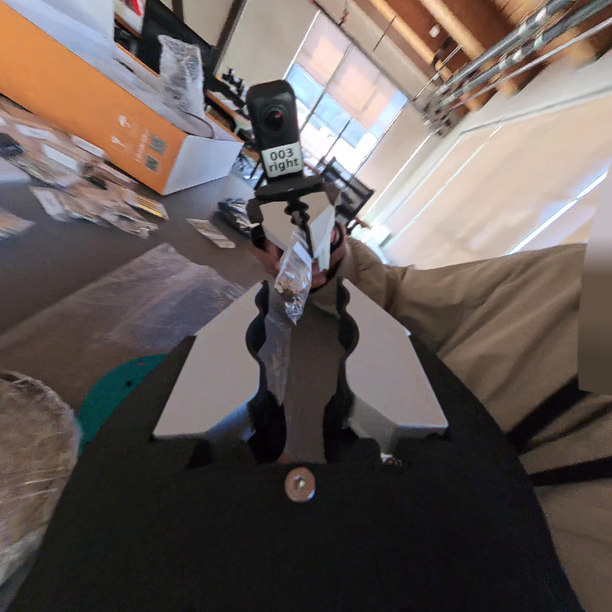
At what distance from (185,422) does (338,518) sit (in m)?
0.042

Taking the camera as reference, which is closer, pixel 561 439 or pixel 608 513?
pixel 608 513

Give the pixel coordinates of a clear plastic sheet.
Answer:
(149, 298)

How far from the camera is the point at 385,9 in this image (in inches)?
153.71

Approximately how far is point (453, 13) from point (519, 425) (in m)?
5.128

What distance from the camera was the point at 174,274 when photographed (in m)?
0.255

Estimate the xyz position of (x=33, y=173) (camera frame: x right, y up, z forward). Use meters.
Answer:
(-0.245, 0.120, 0.231)

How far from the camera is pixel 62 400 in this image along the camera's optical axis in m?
0.133

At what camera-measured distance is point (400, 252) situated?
4.116m

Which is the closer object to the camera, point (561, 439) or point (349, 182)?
point (561, 439)

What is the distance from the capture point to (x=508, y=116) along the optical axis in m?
3.425

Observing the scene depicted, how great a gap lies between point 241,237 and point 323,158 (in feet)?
16.259

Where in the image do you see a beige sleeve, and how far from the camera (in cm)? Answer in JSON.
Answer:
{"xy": [461, 312], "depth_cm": 38.9}

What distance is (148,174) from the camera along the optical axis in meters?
0.334

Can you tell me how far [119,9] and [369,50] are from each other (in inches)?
181.08

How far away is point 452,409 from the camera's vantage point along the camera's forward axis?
0.068 meters

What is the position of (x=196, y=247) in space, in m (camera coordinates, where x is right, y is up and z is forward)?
(-0.135, 0.072, 0.316)

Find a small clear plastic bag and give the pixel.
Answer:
(291, 288)

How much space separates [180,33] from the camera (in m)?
1.587

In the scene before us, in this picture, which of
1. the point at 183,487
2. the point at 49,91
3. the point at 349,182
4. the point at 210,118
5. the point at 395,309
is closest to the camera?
the point at 183,487
